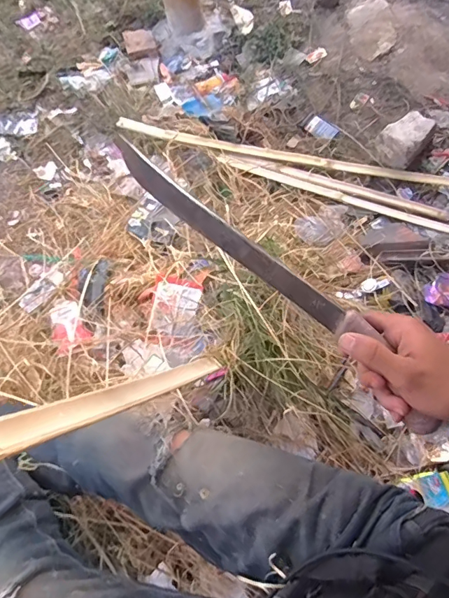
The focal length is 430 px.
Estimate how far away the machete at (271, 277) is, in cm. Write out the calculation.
Opposite edges: (118, 135), (440, 424)
Actual size ≈ 41.2 cm
Size in the image = sqrt((440 - 118)^2 + (424 - 135)^2) = 433 px
Distance = focal length * actual size / size in the image = 430 * 41.2 / 433 = 40.9 cm
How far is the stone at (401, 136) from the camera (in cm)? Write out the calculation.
Opposite edges: (423, 115), (382, 164)
Actual size ≈ 17.4 cm
Size in the image = sqrt((423 - 382)^2 + (164 - 115)^2) = 64 px
Distance = focal length * actual size / size in the image = 430 * 17.4 / 64 = 116.9 cm
